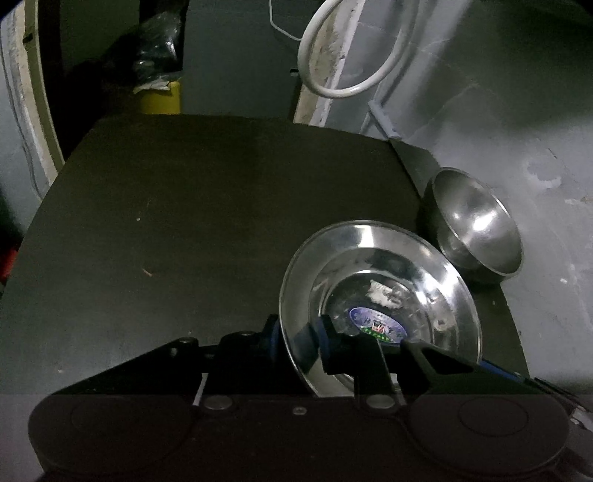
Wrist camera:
Q: Report the depth value at the grey wall at pixel (519, 129).
A: 21.7 centimetres
Q: What's the distance from my viewpoint to the spot at (253, 143)?
A: 28.6 centimetres
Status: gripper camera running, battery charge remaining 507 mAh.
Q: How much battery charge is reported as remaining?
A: The remaining battery charge is 507 mAh.
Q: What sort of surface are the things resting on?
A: A dark tabletop
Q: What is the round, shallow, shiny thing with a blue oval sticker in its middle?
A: Plate
Q: Seen from the camera, which is farther off, the steel bowl at pixel (474, 226) or the steel plate at pixel (381, 281)?
A: the steel bowl
Q: Estimate the camera's range to the dark table at pixel (185, 222).
A: 20.8 centimetres
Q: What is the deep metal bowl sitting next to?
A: The deep metal bowl is next to the shiny steel plate.
